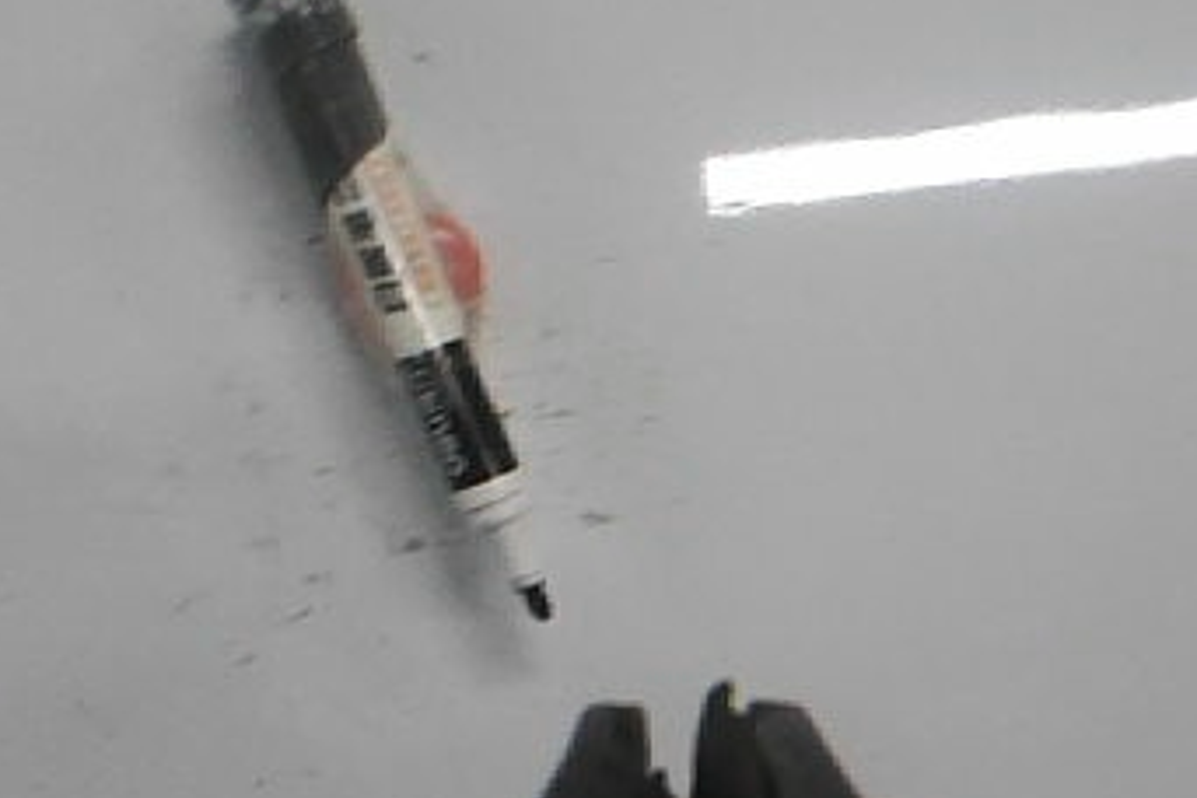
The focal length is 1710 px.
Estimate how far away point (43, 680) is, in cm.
35.3
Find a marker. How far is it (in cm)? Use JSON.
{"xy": [299, 22], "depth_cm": 31.6}
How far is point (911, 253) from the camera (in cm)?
35.5
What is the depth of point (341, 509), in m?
0.35
